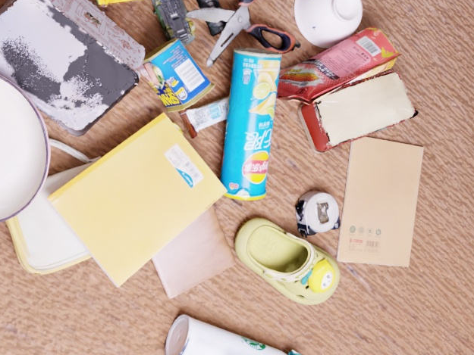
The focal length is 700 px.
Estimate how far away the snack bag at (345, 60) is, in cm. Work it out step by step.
Edge pixels: (277, 96), (392, 43)
Actual span across the line of sight ≈ 19.2 cm
Span in pixels = sqrt((392 - 277)^2 + (96 - 43)^2) = 127 px
Depth = focal length * actual span / span in pixels = 700 * 19.2 / 127 = 105.8 cm
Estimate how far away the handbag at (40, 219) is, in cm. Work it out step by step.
Edge pixels: (54, 139), (44, 274)
Actual span across the line of sight ≈ 18.0 cm
Span in pixels = sqrt((54 - 44)^2 + (274 - 139)^2) = 135 px
Depth = focal length * actual span / span in pixels = 700 * 18.0 / 135 = 93.3 cm
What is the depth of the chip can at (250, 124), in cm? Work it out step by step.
Edge pixels: (257, 49), (241, 200)
Actual span across the line of sight ≈ 21.8 cm
Span in pixels = sqrt((257 - 241)^2 + (200 - 49)^2) = 152 px
Depth = focal length * actual span / span in pixels = 700 * 21.8 / 152 = 100.4 cm
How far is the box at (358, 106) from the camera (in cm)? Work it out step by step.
Edge pixels: (306, 129), (406, 91)
Actual span across the line of sight ≈ 16.7 cm
Span in pixels = sqrt((406 - 306)^2 + (129 - 91)^2) = 107 px
Depth = focal length * actual span / span in pixels = 700 * 16.7 / 107 = 109.3 cm
